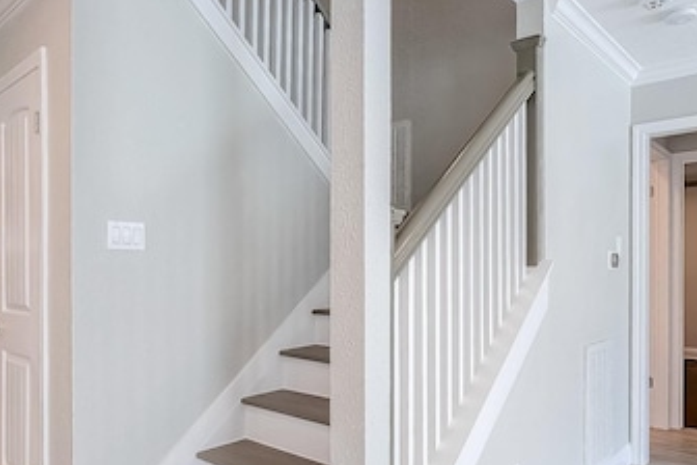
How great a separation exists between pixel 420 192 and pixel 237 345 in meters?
1.63

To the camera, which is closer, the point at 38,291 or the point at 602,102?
the point at 38,291

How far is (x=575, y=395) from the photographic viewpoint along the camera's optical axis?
299cm

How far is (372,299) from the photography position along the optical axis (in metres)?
1.59

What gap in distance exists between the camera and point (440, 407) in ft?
6.66

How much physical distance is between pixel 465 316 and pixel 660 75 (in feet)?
7.98

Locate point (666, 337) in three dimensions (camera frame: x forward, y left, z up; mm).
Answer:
(4568, -2278, -768)

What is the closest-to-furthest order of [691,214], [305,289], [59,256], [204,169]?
1. [59,256]
2. [204,169]
3. [305,289]
4. [691,214]

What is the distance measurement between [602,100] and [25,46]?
2947mm

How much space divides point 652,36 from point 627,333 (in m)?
1.70

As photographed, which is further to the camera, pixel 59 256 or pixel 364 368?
pixel 59 256

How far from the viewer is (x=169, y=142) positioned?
2334mm

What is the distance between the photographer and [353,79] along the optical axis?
160cm

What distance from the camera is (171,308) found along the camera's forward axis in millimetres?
2337

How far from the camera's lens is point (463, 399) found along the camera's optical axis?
216 cm

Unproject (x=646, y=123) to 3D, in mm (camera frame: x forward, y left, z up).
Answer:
(3790, -1767, 656)

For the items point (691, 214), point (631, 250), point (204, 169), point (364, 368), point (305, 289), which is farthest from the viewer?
point (691, 214)

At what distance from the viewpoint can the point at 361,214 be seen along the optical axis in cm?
157

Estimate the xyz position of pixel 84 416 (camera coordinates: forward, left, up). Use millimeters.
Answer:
(2042, 985, -682)

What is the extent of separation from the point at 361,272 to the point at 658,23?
2386 millimetres

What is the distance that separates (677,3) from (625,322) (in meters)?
1.81

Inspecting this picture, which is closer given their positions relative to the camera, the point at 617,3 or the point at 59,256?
the point at 59,256

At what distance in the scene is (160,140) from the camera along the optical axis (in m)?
2.30
